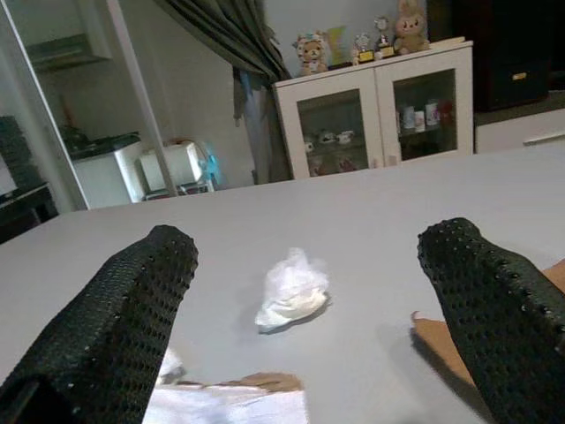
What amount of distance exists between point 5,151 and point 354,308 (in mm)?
1194

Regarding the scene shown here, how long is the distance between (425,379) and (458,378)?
18 mm

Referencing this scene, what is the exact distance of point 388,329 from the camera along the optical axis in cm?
24.9

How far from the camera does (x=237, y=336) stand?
280 millimetres

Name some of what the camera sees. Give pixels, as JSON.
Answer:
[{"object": "white glass-door cabinet", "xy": [380, 109]}]

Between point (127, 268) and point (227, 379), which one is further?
point (227, 379)

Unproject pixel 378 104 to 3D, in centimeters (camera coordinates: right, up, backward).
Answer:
(31.1, 34.0, -116.9)

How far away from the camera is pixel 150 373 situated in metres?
0.075

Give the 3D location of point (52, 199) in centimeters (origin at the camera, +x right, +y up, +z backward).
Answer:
(-80.1, 3.0, -121.9)

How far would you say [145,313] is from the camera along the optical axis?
0.239ft

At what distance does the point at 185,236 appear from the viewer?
96 millimetres

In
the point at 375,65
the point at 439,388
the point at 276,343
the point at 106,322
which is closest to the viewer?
the point at 106,322

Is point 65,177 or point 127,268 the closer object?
point 127,268

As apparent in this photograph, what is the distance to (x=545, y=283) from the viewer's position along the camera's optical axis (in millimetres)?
65

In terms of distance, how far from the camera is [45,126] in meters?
1.293

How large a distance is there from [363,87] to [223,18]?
1.838 ft

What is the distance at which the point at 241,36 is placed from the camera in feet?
4.231

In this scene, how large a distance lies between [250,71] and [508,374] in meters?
1.398
